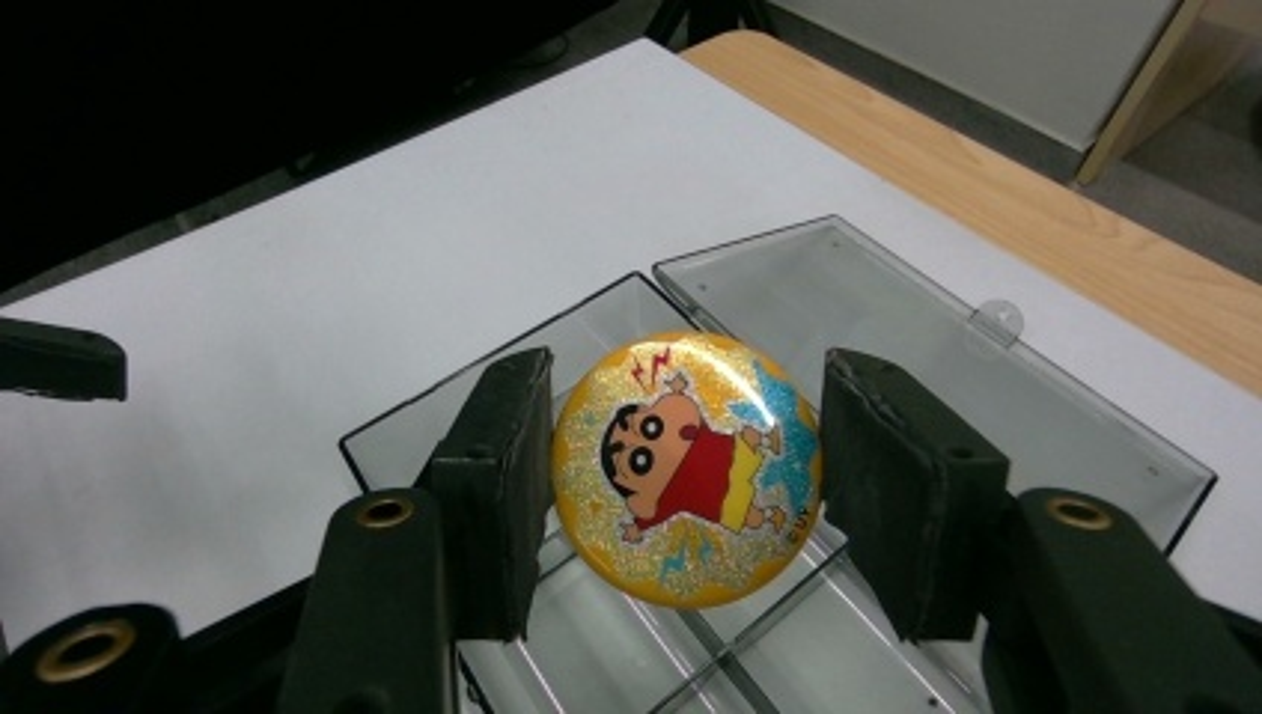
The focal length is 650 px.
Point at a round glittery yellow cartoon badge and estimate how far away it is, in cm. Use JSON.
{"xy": [686, 441], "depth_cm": 8.6}
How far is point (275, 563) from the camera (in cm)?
22.9
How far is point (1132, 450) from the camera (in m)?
0.241
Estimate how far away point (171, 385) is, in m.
0.280
